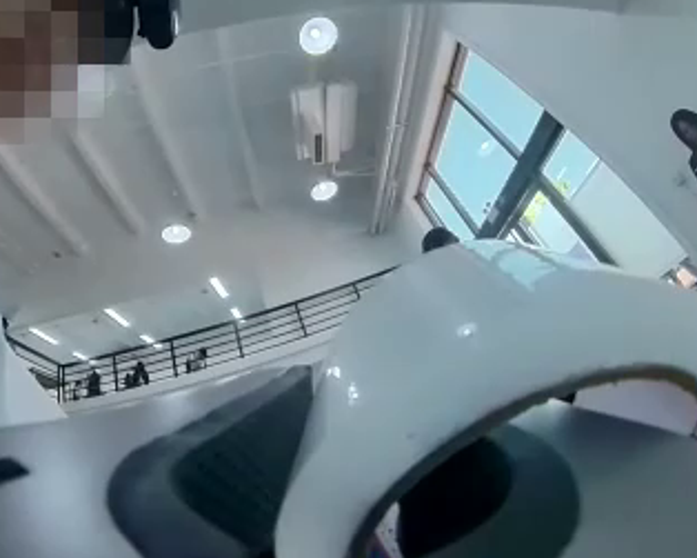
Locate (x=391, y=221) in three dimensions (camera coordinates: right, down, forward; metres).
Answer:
(1.039, -1.355, 7.852)

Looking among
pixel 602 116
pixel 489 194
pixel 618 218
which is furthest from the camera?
pixel 489 194

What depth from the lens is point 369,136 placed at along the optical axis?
620.2cm

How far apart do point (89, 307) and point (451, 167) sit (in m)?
8.193

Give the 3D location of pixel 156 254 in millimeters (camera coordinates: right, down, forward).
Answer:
(-4397, -425, 7081)

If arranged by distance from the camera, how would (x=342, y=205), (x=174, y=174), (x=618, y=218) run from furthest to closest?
(x=342, y=205)
(x=174, y=174)
(x=618, y=218)

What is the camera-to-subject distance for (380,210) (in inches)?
285.70

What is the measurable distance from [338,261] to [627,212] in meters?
5.764

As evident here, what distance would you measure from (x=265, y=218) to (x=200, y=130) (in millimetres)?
2872

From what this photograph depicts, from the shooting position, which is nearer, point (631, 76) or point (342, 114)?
point (631, 76)

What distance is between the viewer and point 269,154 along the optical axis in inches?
242.34

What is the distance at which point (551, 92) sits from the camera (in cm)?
269.7

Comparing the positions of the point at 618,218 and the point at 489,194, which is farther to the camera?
the point at 489,194

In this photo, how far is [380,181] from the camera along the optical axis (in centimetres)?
645.4

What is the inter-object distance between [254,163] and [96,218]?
372.6cm

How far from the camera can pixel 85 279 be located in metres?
6.654

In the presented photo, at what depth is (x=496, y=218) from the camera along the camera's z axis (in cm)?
475.8

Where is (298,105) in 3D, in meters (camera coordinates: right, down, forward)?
(-0.818, -2.777, 4.885)

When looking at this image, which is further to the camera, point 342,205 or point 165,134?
point 342,205

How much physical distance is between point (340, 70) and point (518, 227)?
3784mm

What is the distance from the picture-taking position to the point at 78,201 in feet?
18.184

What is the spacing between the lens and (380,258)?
25.702ft

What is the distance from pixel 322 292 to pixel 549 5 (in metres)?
6.322
